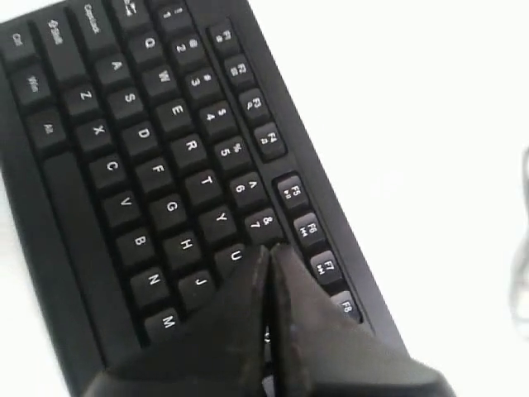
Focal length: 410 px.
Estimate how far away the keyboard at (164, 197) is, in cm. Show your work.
Physical size ≈ 14.3 cm
Edges: (22, 242), (313, 150)
Size in pixels = √((313 - 22)² + (242 - 150)²) = 305 px
Depth = focal length × physical size / size in pixels = 410 × 14.3 / 305 = 19.2 cm
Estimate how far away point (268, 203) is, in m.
0.191
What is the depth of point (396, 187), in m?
0.217
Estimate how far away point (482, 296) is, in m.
0.209
